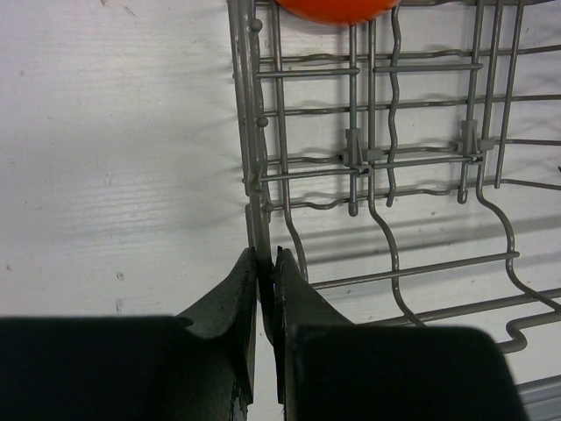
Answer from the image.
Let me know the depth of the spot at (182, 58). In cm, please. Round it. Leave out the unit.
19
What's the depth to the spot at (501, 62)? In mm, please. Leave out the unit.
224
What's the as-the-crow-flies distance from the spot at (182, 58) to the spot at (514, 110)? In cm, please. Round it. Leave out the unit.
22
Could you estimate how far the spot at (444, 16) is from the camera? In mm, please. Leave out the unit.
207
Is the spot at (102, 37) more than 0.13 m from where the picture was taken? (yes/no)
yes
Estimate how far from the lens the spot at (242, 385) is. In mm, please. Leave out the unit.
97
